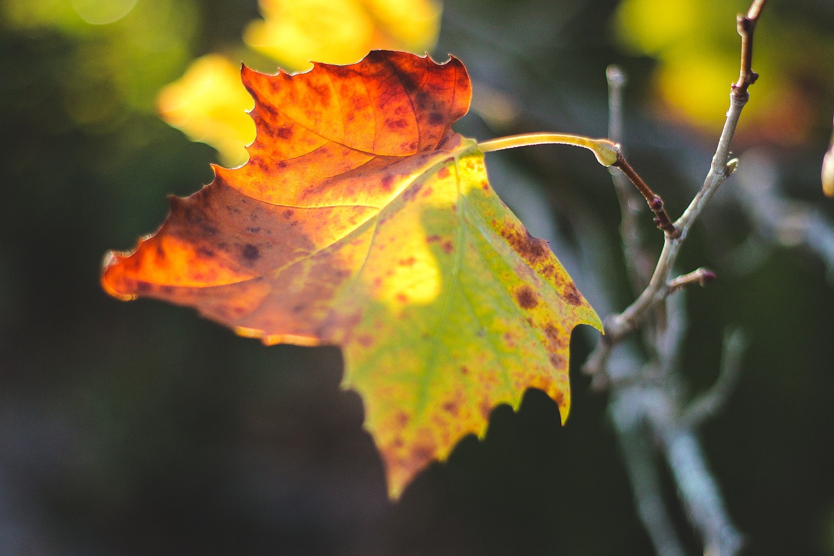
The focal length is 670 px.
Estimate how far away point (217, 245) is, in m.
0.143
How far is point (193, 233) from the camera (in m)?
0.142
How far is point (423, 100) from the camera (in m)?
0.142
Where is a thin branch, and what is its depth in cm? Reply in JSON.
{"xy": [670, 246], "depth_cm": 14.2}
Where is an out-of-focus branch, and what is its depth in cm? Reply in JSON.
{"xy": [625, 190], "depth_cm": 21.1}
